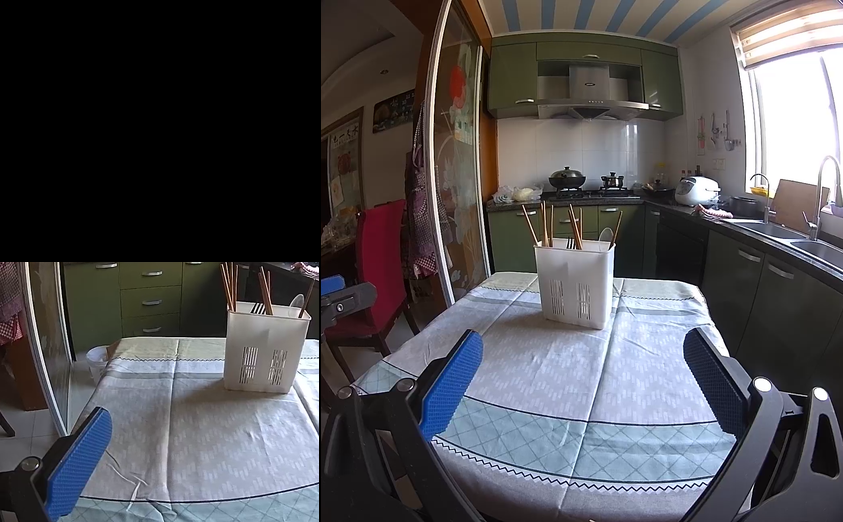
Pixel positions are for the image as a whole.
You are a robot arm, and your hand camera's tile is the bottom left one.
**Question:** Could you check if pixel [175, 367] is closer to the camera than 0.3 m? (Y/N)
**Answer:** N

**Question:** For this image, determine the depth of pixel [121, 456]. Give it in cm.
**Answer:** 37.2 cm

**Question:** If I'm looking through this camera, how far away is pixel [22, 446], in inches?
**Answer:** 51.0 in

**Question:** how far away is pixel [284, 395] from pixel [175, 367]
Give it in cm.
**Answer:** 23.8 cm

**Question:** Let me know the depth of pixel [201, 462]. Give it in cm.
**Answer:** 35.5 cm

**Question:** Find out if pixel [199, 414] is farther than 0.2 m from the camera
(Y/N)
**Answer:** Y

